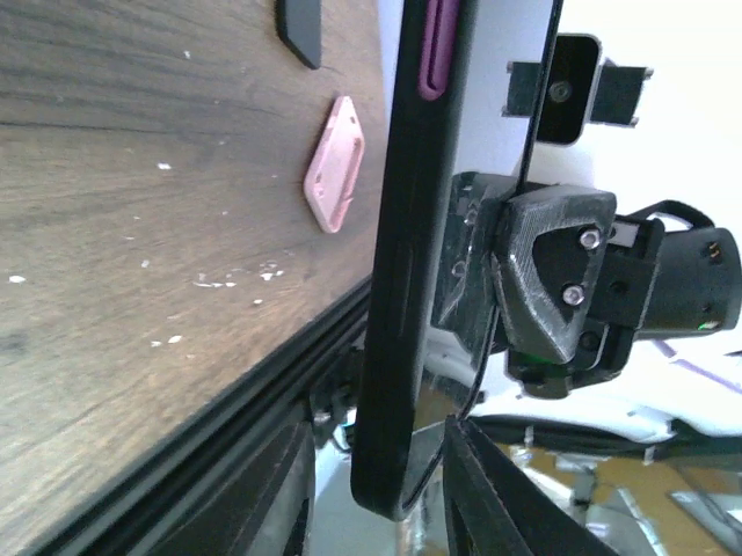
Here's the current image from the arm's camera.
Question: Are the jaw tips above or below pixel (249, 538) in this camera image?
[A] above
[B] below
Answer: A

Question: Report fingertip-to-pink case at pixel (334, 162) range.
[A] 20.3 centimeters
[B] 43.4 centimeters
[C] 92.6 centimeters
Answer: B

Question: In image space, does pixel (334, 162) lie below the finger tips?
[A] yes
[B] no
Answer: B

